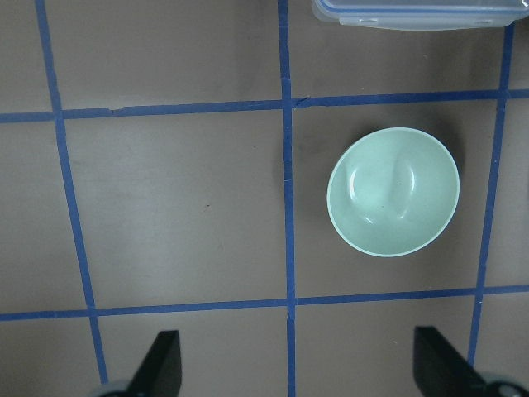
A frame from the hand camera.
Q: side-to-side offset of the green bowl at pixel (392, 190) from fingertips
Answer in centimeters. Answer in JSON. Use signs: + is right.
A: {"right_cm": 13.1}
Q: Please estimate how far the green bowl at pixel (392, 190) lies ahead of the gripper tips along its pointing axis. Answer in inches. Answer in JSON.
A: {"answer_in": 11.2}
